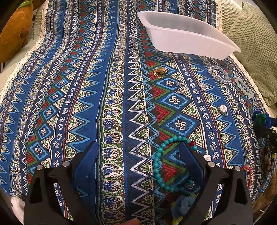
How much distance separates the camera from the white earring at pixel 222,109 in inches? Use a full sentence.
The z-distance from the camera to the white earring at pixel 222,109 is 4.9 inches.
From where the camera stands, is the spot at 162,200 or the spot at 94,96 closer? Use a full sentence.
Looking at the spot at 162,200 and the spot at 94,96, what sits nearer the lens is the spot at 162,200.
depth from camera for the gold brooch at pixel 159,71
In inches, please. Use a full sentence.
The gold brooch at pixel 159,71 has a depth from the camera of 6.7 inches.
